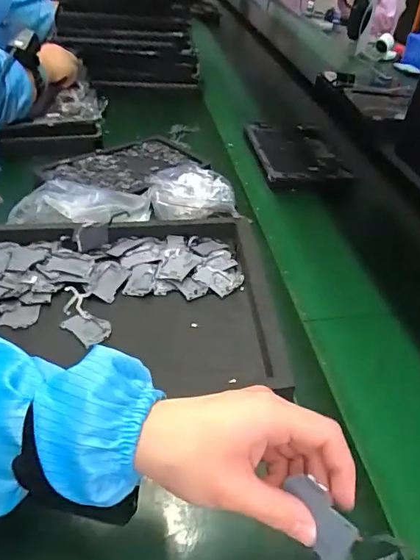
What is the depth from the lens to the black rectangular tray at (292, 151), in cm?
91.9
